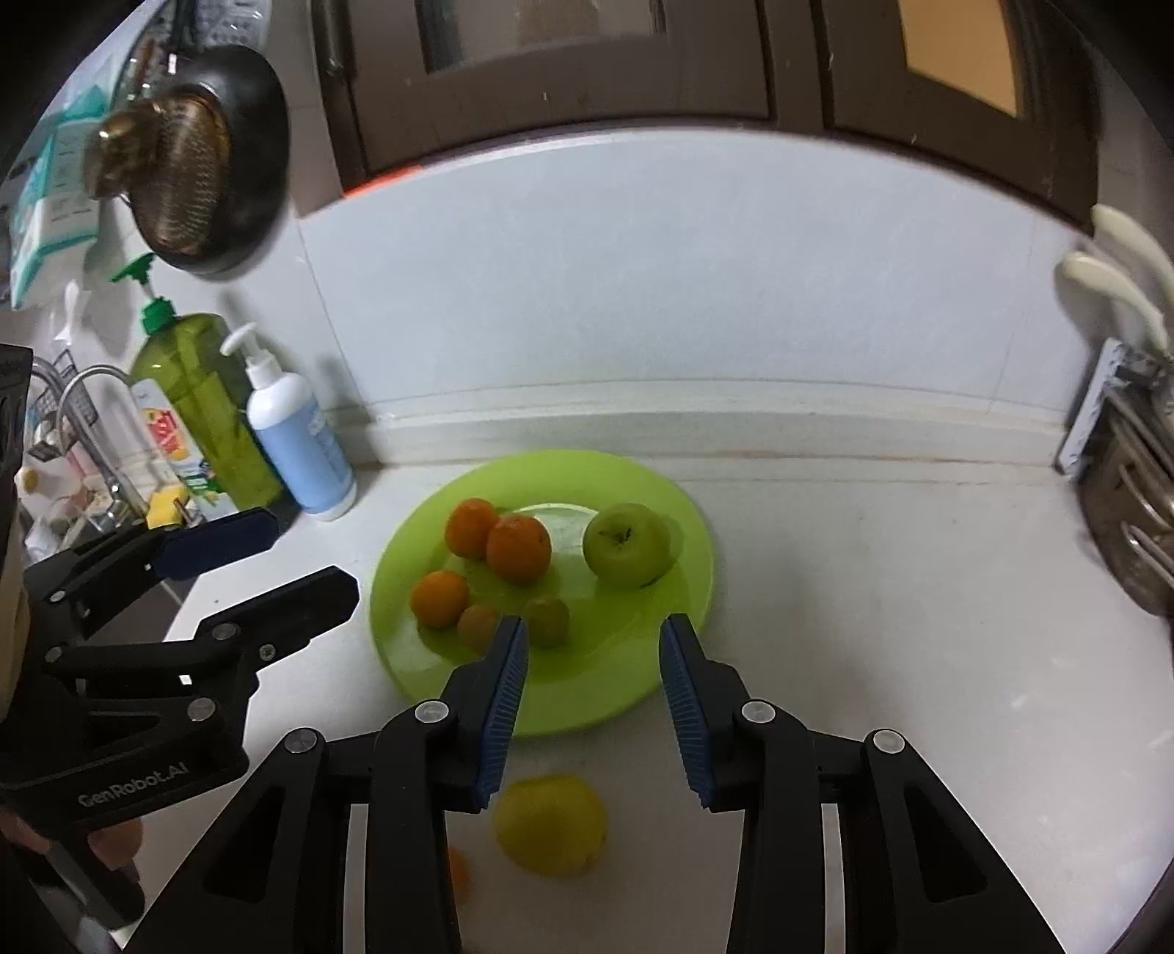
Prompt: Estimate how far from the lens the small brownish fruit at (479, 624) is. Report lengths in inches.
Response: 9.5 in

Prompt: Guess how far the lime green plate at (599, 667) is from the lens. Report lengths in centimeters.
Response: 23.0 cm

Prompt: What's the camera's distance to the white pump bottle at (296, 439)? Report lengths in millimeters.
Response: 300 mm

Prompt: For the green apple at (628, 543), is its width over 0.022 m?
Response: Yes

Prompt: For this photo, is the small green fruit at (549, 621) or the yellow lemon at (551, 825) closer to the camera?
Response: The yellow lemon

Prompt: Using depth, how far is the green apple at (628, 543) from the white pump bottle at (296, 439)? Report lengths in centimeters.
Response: 26.9 cm

